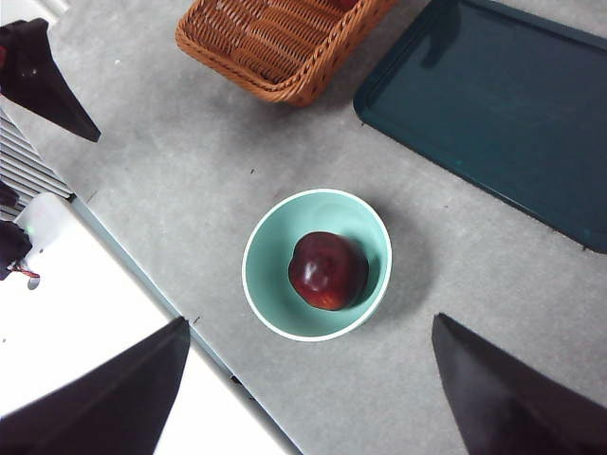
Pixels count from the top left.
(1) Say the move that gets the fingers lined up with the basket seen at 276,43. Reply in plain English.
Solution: Roughly 38 millimetres to the left and 90 millimetres up.
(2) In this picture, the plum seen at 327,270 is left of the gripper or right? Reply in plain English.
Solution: My answer: right.
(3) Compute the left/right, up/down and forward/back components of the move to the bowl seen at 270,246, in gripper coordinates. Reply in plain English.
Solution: Measured from the fingertips in the gripper frame, the bowl seen at 270,246 lies 34 millimetres to the left, 74 millimetres down and 224 millimetres forward.
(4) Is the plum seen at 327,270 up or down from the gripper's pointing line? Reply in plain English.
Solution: To aim directly at the plum seen at 327,270, the end effector must shift, in its own frame, down.
